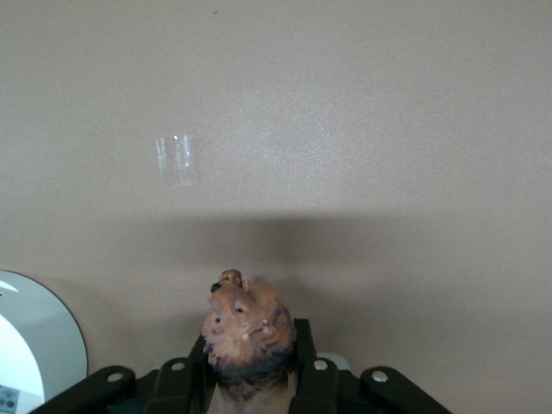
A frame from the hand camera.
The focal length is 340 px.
Given 7 cm, is the lion statue near (246,335) nearer the camera than that? True or false? False.
How far away does the point at (491,129) sit from the point where this was shot? Approximately 19.1 cm.
What's the as-the-crow-flies distance from the lion statue near (246,335) to the point at (512,108)? They're about 19.1 cm apart.
Could you work out the distance between the point at (474,108) and the point at (377,389)? I'd say 16.5 cm.
Distance of the point at (244,212) from the lens? Roughly 19.9 cm.
What's the range from the camera to the point at (377,389)? Close to 10.1 cm.
